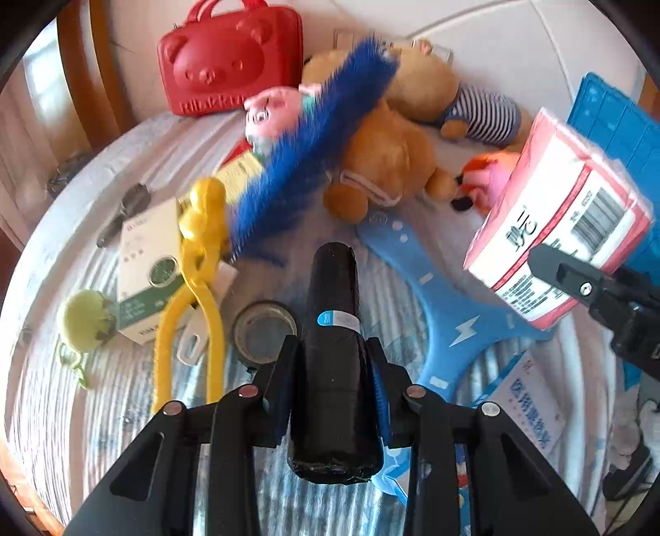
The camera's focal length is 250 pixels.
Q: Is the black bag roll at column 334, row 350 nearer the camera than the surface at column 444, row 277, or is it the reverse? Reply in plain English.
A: In this photo, of the black bag roll at column 334, row 350 and the surface at column 444, row 277, the one closer to the camera is the black bag roll at column 334, row 350.
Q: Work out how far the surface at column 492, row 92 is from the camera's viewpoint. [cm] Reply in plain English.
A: The camera is separated from the surface at column 492, row 92 by 31.2 cm.
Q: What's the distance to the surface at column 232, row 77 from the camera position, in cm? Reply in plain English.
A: The surface at column 232, row 77 lies at roughly 32.8 cm from the camera.
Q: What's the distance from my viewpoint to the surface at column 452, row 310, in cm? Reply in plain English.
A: The depth of the surface at column 452, row 310 is 20.2 cm.
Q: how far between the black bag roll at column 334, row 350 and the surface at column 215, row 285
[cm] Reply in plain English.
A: The surface at column 215, row 285 lies at a distance from the black bag roll at column 334, row 350 of about 12.2 cm.
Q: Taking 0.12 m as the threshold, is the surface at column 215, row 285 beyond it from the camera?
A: yes
